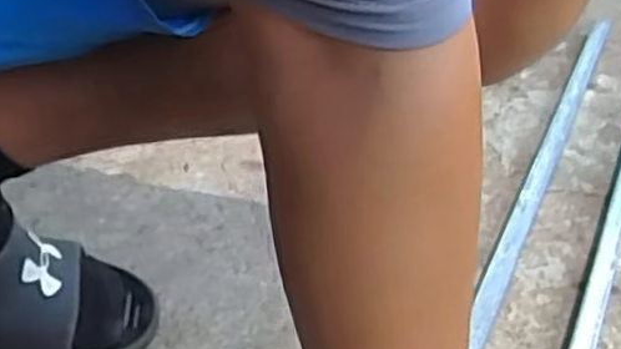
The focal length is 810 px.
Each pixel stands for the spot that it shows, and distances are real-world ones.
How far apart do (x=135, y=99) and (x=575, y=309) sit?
1.266 feet

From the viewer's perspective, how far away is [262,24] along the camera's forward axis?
1.016 feet

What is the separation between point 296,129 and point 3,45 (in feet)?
0.648

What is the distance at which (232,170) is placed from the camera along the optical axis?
79.6cm

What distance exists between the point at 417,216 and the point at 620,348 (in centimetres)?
40.1

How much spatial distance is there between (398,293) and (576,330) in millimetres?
352

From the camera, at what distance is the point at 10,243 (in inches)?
23.01

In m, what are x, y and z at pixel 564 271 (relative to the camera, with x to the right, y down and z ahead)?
(0.224, 0.085, 0.692)

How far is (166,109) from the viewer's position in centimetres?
47.2

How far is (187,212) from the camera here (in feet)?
2.465

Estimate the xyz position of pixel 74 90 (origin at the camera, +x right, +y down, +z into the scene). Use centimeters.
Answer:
(-13.0, -4.5, 48.4)

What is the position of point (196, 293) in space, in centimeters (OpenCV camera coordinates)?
(-9.1, 9.7, 66.8)

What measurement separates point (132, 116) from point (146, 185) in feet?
0.995

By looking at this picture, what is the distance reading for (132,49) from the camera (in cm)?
45.3

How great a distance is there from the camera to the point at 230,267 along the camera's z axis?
0.696 metres

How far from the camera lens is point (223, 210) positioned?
754mm

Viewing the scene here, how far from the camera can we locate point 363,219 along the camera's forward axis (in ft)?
1.023
